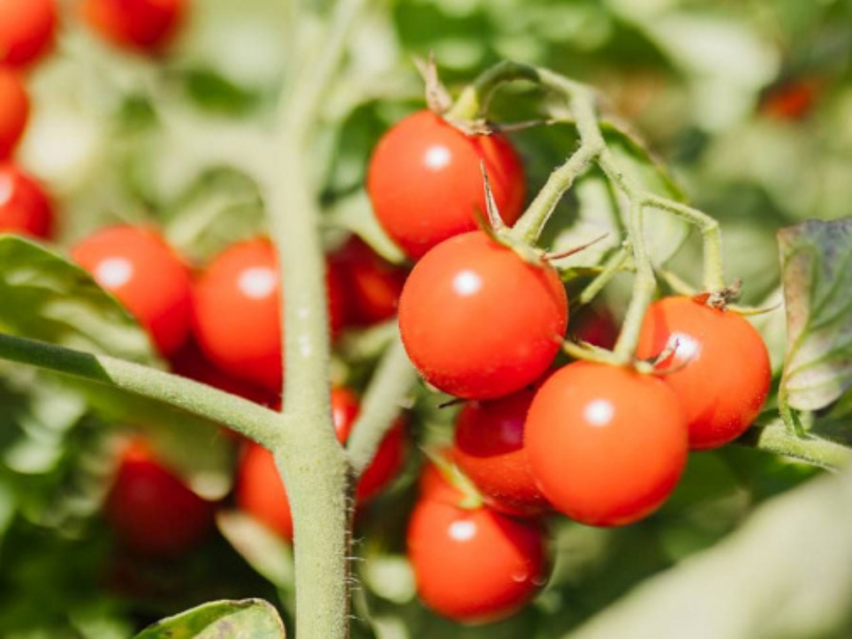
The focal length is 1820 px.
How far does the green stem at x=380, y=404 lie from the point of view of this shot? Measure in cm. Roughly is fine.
33
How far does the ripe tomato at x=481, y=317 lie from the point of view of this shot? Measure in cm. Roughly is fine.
29
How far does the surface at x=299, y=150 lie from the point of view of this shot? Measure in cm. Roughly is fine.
37
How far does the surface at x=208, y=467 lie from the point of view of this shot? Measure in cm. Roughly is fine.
36
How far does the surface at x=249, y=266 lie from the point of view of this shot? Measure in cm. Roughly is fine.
37
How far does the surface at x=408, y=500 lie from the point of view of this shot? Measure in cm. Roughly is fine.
36
